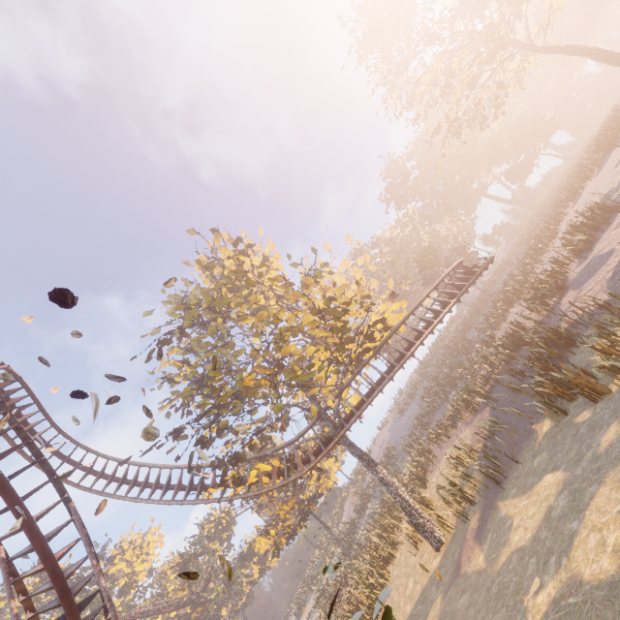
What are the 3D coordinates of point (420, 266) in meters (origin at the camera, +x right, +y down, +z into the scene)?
(16.55, -6.43, 46.25)

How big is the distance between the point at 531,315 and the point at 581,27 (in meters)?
57.3

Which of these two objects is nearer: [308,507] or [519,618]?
[519,618]

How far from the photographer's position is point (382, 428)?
65.4 m

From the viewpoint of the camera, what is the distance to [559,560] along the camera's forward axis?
240 inches

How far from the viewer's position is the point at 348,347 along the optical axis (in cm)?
1653

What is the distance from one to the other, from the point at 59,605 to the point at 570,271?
93.1 feet

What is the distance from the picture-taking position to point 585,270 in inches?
612

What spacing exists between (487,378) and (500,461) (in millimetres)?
9053

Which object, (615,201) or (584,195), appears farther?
(584,195)

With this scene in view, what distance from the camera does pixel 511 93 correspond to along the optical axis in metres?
64.9

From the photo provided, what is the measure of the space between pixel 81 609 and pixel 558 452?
18.3 metres

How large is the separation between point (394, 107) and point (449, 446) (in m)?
34.7

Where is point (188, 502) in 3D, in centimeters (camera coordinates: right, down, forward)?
(-743, 1176, 1895)

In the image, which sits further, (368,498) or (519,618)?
(368,498)

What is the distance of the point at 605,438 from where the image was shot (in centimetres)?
758

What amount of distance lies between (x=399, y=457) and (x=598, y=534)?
32.7 meters

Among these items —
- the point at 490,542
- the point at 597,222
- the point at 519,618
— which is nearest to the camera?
the point at 519,618

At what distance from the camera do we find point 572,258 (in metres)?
19.0

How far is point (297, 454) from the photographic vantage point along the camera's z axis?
733 inches

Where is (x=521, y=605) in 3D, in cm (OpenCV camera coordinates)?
(427, 597, 626)

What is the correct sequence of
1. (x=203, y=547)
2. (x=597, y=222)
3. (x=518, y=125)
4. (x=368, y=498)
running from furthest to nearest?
1. (x=518, y=125)
2. (x=203, y=547)
3. (x=368, y=498)
4. (x=597, y=222)

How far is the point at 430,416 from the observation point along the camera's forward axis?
35094 millimetres
